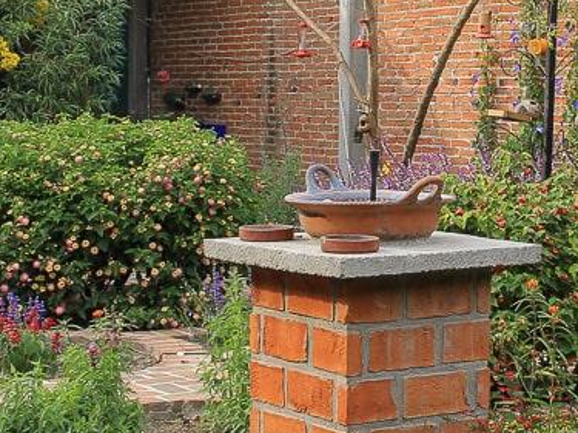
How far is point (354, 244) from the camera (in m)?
3.324
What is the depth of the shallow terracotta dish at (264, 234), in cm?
379.3
